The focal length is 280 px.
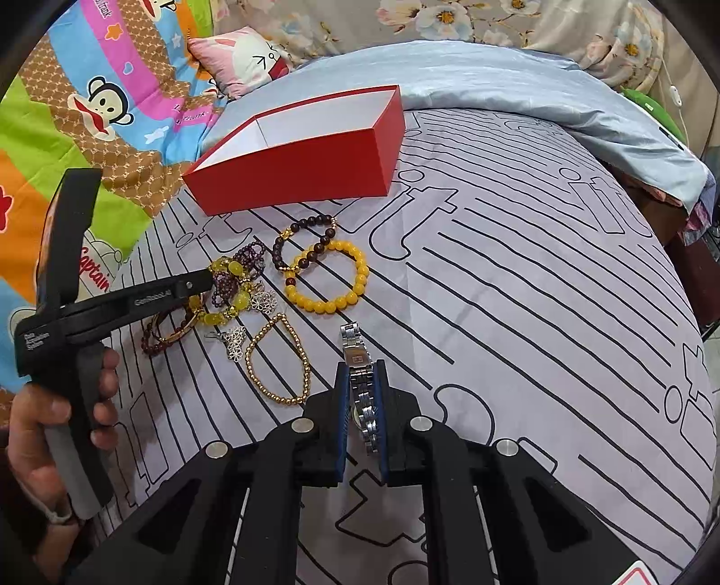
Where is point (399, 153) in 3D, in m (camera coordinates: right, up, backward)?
(0.043, 0.168, -0.280)

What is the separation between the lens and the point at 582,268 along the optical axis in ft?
0.496

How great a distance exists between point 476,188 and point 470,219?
0.046 meters

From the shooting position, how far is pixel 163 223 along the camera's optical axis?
0.329 meters

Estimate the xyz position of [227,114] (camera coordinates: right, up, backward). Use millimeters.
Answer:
(-348, 490, -544)

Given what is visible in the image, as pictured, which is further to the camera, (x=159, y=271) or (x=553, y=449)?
(x=159, y=271)

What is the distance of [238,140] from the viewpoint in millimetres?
324

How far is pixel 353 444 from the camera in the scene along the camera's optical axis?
5.07 inches

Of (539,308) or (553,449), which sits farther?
(539,308)

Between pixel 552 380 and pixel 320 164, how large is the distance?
232mm

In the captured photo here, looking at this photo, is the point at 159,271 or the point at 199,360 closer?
the point at 199,360

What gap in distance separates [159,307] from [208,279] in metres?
0.070

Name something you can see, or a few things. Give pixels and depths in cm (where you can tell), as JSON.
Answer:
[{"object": "dark brown bead bracelet", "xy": [307, 240]}, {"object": "orange-yellow bead bracelet", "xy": [331, 280]}, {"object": "fine gold bead chain", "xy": [278, 359]}, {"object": "silver metal link watch", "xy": [360, 383], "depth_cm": 12.0}]

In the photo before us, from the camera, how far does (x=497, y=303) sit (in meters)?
0.156

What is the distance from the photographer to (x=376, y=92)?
0.948 feet

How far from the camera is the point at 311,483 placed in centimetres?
6.1

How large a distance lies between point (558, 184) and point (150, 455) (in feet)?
1.383

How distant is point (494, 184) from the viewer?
21.8 cm
